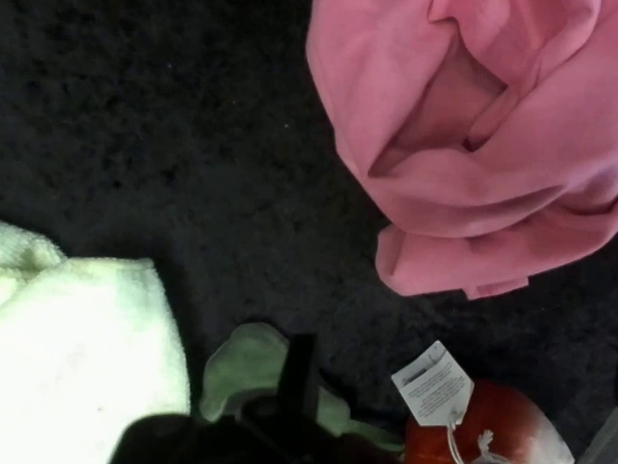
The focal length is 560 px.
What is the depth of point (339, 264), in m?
0.285
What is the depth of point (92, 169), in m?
0.264
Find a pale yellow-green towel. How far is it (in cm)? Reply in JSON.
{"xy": [43, 373], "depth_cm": 23.5}
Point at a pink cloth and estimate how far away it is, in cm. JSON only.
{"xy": [545, 168], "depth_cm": 19.1}
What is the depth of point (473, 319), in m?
0.300
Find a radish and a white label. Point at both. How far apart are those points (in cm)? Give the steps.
Radish: at (514, 413), depth ~ 26.4 cm
White label: at (434, 385), depth ~ 27.8 cm
Offset across the image ~ 3.7 cm
Depth offset = 27.8 - 26.4 = 1.4 cm
Distance = sqrt(offset across the image**2 + depth offset**2) = sqrt(3.7**2 + 1.4**2) = 4.0 cm
